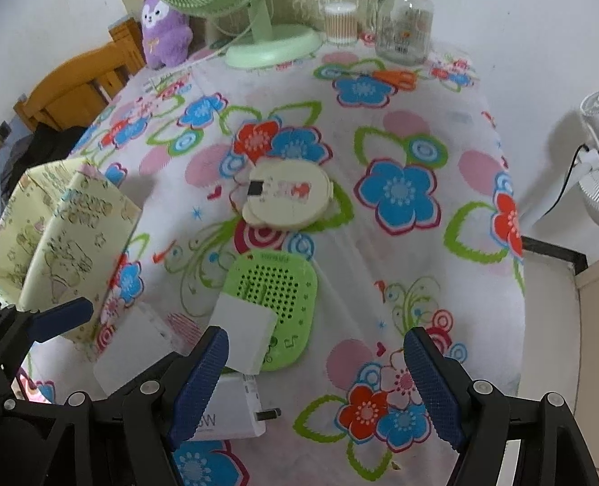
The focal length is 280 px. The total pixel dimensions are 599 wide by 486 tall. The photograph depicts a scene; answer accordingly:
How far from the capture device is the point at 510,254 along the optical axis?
191 mm

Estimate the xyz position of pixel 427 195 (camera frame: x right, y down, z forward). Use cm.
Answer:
(11.4, -4.3, 22.8)

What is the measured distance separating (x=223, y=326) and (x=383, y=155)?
0.211m

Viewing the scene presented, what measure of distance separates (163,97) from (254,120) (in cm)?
22.2

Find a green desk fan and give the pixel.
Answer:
[243,0]

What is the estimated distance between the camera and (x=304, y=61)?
1.204 ft

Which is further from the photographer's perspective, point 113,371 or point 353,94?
point 353,94

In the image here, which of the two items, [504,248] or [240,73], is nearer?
[504,248]

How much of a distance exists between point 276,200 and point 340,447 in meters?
0.200

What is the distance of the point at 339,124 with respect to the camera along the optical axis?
0.283 m

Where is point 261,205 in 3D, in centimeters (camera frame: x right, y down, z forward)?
(-3.3, -3.2, 23.6)

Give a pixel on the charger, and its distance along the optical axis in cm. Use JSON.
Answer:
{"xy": [228, 414], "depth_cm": 14.9}

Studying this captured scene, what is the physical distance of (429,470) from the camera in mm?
129

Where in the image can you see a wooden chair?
(74, 90)

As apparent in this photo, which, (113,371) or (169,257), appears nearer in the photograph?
(113,371)

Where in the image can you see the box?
(61, 238)

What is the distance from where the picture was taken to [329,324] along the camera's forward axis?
7.52 inches

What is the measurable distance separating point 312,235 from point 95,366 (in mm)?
218

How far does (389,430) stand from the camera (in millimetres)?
150

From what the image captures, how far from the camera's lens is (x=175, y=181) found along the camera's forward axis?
0.919 feet

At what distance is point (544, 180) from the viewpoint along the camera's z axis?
0.545 meters
